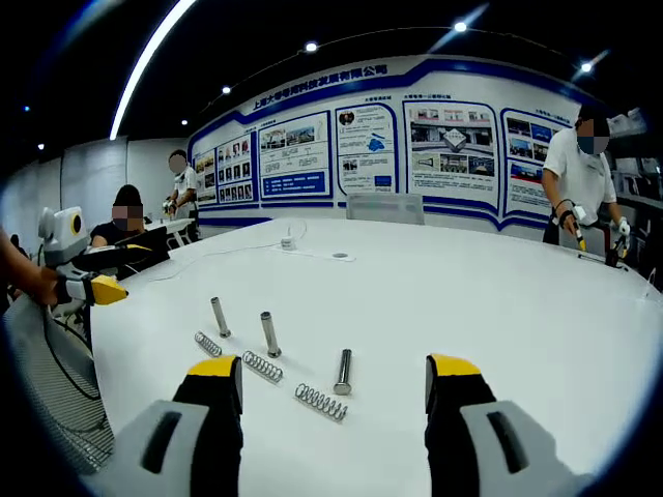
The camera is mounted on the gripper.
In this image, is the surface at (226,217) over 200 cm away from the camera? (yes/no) Yes.
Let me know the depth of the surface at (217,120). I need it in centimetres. Approximately 300.3 cm.
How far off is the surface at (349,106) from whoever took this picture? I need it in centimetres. Approximately 199.9 cm.
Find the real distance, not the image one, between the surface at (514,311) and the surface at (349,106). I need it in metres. Approximately 2.472 m.
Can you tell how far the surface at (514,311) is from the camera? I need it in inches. Approximately 10.7 in.
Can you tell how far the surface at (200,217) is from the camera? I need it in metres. Approximately 4.005 m.
